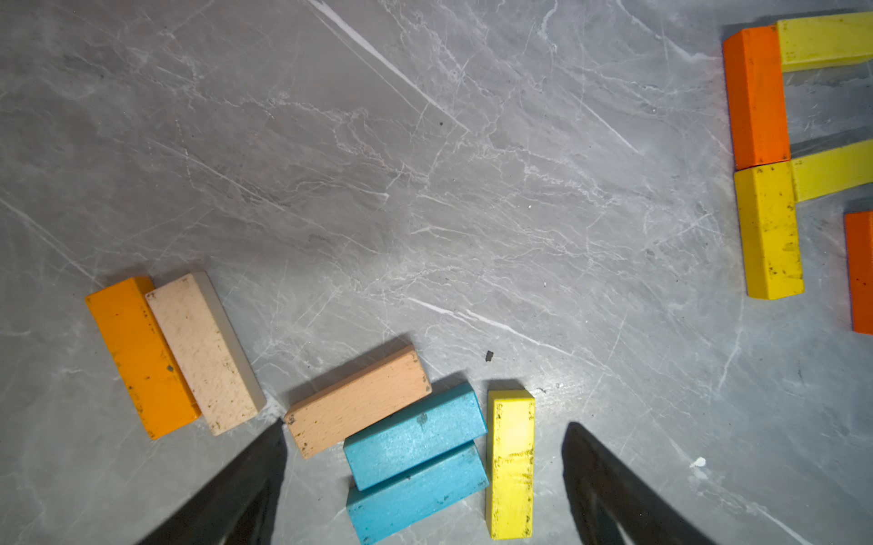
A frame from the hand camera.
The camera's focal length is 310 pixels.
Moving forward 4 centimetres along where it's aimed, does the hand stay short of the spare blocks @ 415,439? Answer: yep
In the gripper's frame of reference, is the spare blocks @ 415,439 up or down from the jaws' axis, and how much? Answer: 9.2 centimetres down
